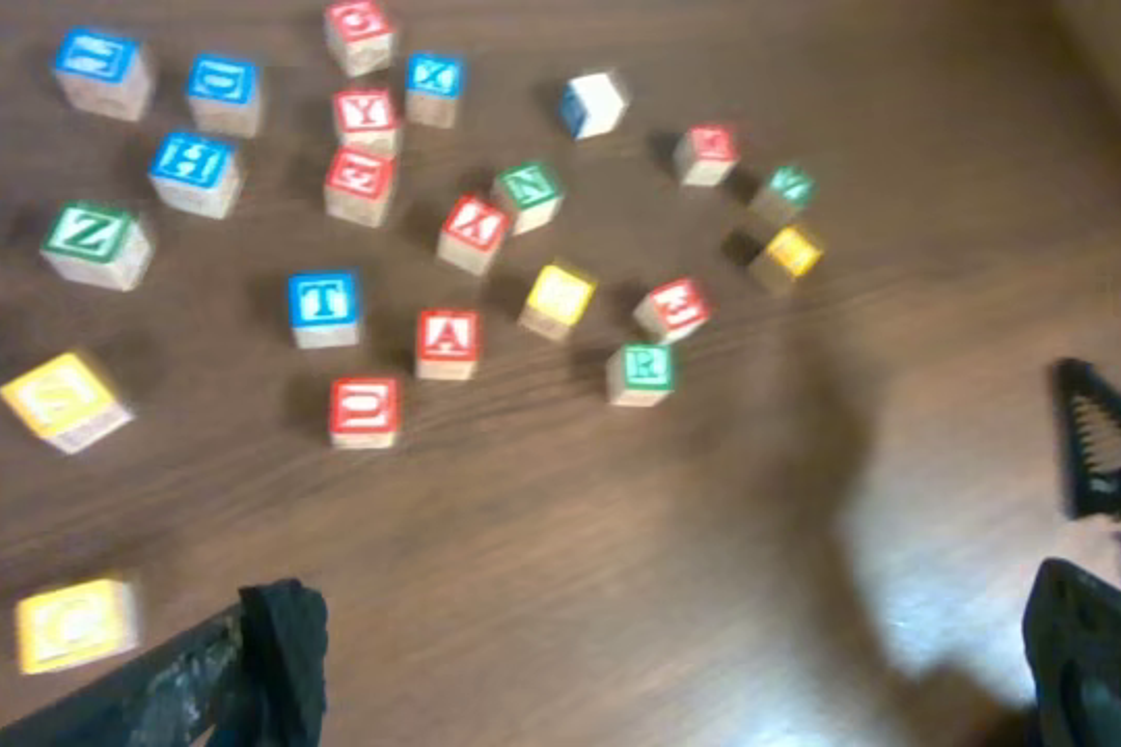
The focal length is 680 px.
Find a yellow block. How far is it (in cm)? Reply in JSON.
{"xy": [57, 395], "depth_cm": 30.1}
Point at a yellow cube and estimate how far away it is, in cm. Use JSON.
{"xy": [79, 619], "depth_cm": 27.7}
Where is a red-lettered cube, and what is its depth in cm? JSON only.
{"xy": [366, 397], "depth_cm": 34.9}
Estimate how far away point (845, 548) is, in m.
0.458
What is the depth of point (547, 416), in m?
0.414
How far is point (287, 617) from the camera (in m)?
0.080
